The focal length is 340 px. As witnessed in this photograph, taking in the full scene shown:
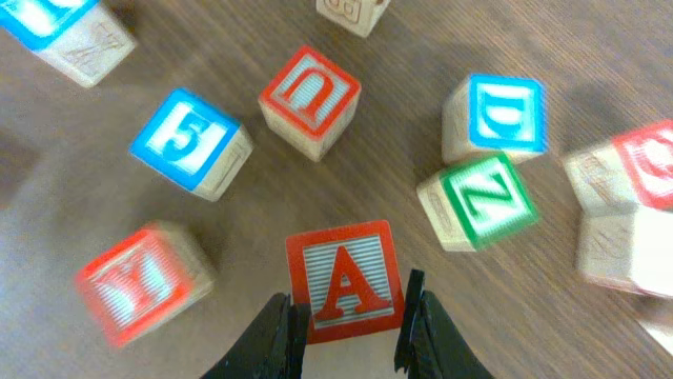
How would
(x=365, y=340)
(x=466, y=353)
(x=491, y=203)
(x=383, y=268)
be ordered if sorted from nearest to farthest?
(x=466, y=353), (x=383, y=268), (x=491, y=203), (x=365, y=340)

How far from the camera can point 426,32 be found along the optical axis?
17.3 cm

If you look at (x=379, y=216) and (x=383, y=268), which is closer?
(x=383, y=268)

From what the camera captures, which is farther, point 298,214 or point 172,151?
point 298,214

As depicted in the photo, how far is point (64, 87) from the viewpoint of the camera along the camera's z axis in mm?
159

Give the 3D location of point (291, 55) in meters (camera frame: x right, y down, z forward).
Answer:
(-0.020, -0.066, 0.168)

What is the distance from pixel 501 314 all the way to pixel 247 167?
13.3cm

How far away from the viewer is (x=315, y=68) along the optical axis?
5.29 inches

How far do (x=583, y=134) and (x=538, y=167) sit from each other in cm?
3.0

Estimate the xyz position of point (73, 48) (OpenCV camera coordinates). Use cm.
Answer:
(-10.7, -5.7, 13.9)

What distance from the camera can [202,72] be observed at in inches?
6.46

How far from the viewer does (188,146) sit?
128 mm

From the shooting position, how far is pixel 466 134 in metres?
0.136

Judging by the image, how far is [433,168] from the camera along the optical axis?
6.38 inches

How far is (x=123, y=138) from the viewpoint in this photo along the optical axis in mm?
157

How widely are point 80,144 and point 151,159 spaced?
0.191 ft

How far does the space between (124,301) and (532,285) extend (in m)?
0.169

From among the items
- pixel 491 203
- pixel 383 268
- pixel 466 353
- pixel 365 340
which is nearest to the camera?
pixel 466 353

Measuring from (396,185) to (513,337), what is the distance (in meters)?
0.086

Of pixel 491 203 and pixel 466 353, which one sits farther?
pixel 491 203

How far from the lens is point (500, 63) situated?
0.566 ft

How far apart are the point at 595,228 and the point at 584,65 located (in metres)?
0.085

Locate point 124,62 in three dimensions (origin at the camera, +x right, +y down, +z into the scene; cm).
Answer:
(-10.0, -6.1, 16.3)
